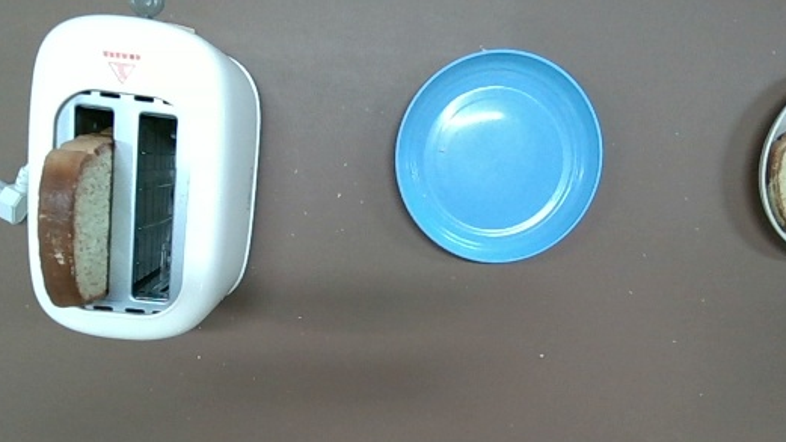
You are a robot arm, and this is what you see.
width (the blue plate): 0.20 m.
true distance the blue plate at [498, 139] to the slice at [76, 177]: 0.38 m.
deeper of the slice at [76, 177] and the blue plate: The blue plate.
